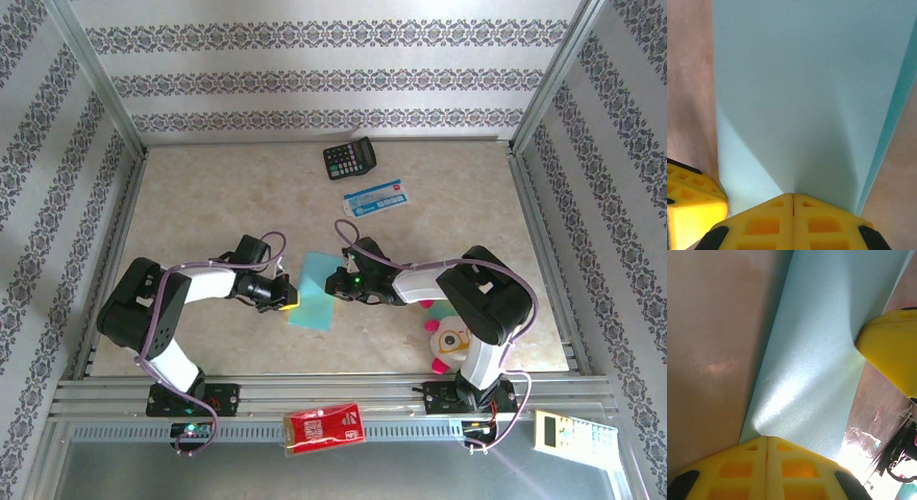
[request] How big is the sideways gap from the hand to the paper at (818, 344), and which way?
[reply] 2.3 cm right
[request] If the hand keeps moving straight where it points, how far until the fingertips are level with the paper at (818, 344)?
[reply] About 2.2 cm
